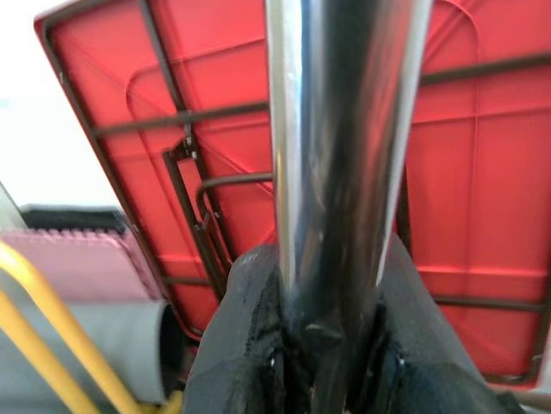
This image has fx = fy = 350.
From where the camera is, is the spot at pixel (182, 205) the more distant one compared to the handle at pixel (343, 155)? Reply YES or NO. YES
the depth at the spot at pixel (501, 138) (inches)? 19.0in
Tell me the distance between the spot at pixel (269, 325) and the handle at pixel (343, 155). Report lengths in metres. 0.033m
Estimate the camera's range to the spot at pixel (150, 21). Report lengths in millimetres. 563mm
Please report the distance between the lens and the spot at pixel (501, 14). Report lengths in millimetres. 414mm
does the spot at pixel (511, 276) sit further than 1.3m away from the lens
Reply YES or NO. NO
